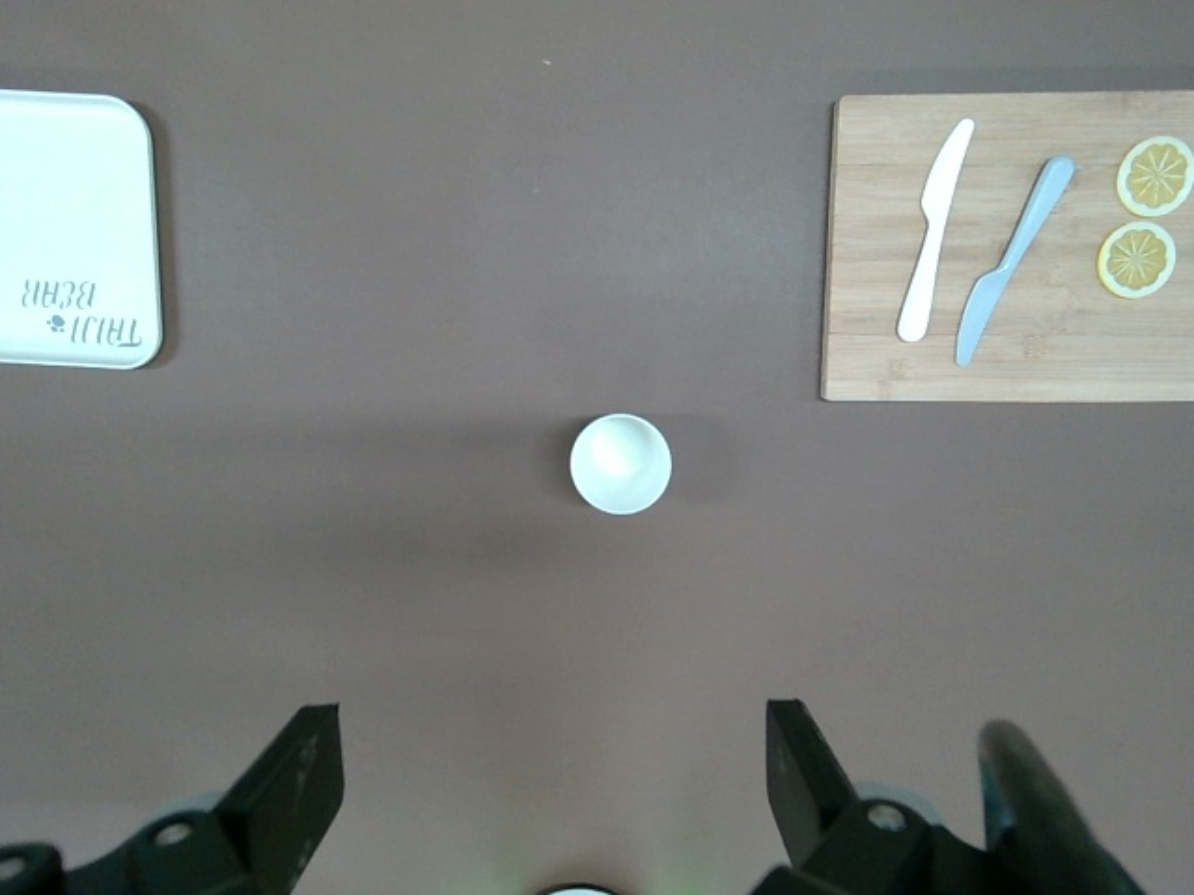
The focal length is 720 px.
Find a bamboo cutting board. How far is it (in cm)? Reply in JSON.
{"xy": [1064, 340], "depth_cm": 58.3}
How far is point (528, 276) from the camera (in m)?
0.600
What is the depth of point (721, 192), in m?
0.582
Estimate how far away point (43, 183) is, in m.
0.593
